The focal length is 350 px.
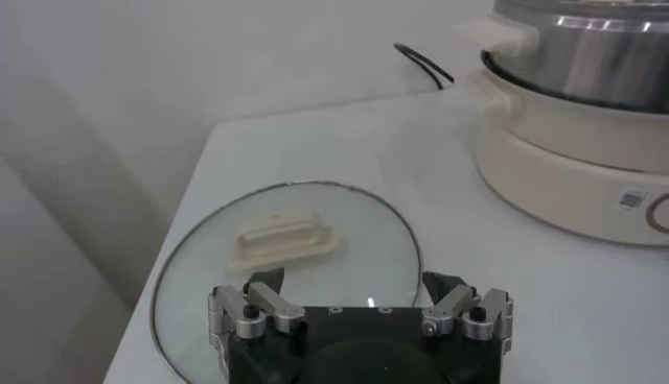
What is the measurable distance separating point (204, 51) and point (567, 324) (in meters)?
0.627

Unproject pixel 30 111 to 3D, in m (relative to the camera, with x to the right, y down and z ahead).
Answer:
(-0.538, -0.145, 0.600)

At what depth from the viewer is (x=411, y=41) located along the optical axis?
62.0cm

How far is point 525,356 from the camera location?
0.275 meters

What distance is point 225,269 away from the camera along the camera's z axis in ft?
1.212

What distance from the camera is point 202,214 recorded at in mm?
454

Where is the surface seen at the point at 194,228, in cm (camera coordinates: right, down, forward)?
(-17.8, 4.3, 43.1)

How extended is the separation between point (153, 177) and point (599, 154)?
735mm

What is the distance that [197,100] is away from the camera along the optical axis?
63.3cm

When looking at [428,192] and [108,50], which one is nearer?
[428,192]

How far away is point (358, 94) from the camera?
26.37 inches

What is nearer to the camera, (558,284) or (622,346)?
(622,346)

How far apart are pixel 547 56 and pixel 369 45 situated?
373mm

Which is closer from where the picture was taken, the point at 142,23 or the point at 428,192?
the point at 428,192

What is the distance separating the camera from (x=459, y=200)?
0.426 meters

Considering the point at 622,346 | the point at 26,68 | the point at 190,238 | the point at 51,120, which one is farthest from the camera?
the point at 51,120

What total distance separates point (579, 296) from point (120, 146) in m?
0.752

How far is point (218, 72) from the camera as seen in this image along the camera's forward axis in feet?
2.003

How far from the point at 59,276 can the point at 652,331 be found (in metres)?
0.802

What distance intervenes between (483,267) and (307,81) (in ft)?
1.500

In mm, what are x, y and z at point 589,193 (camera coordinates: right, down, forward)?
(241, 0, 324)

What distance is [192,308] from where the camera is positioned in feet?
1.102

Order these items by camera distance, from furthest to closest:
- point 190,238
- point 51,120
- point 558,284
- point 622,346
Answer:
point 51,120 > point 190,238 > point 558,284 > point 622,346
